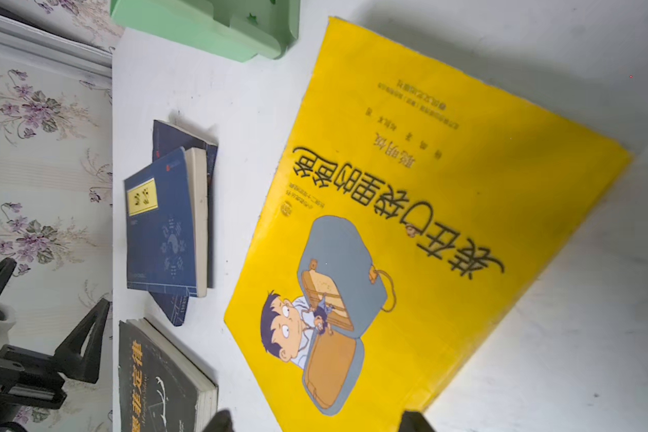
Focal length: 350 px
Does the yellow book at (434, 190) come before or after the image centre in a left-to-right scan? After
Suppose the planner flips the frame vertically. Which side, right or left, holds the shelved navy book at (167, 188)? Left
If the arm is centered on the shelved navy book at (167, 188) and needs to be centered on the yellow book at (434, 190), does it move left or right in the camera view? Right
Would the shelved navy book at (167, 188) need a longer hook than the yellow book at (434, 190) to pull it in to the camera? Yes
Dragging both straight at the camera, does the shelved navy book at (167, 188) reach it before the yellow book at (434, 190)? No
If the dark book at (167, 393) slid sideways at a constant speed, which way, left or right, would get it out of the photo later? Right
